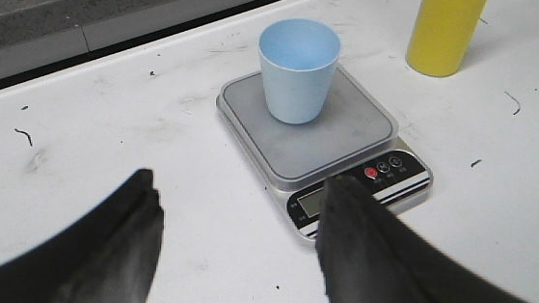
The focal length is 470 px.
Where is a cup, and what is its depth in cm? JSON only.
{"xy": [298, 48], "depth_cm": 46.1}
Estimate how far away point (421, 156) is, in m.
0.481
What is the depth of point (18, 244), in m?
0.419
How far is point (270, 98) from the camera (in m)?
0.450
